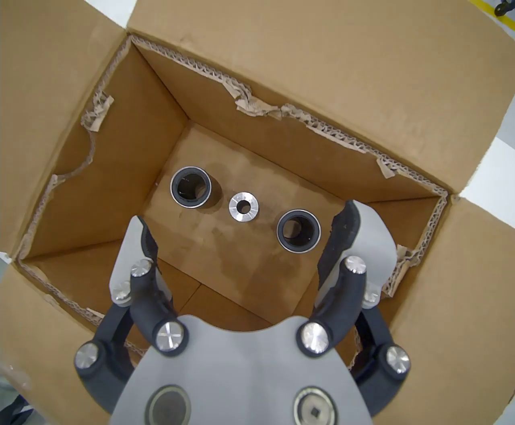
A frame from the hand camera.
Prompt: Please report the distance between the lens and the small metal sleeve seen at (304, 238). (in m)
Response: Somewhere near 0.241 metres.

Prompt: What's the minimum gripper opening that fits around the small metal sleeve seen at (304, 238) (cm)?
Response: Around 5.2 centimetres, I'd say.

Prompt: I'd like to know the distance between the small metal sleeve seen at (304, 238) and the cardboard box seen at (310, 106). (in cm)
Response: Best guess: 15.6 centimetres.

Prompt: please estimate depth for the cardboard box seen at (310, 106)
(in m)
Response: Depth: 0.137 metres.

